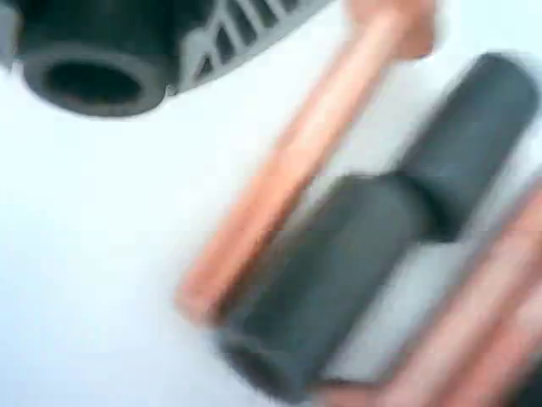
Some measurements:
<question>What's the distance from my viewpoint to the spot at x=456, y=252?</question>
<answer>16.9 centimeters</answer>
